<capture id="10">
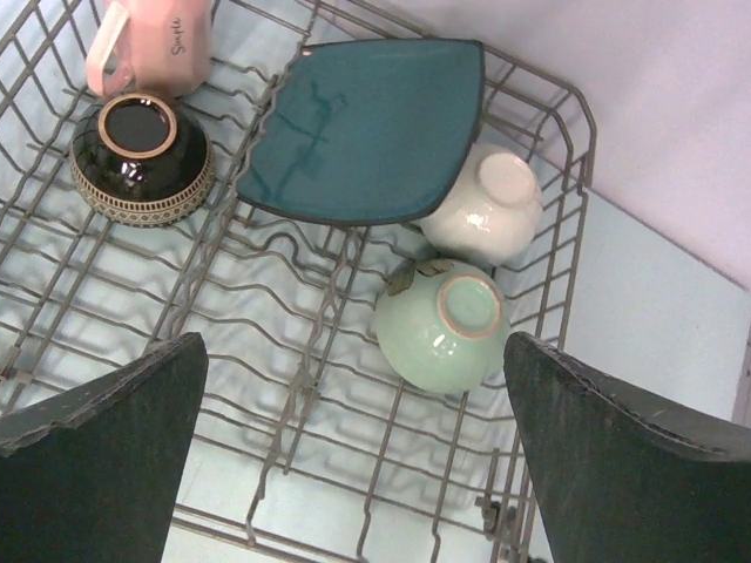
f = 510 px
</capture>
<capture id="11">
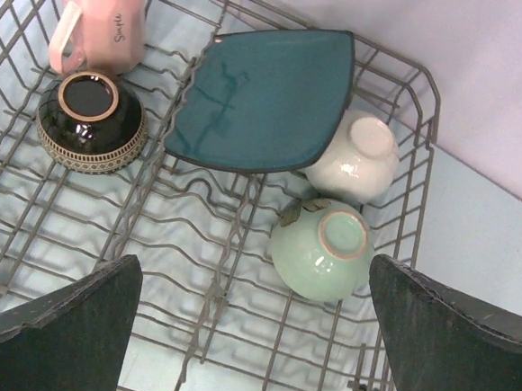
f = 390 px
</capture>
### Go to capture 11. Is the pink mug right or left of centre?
Left

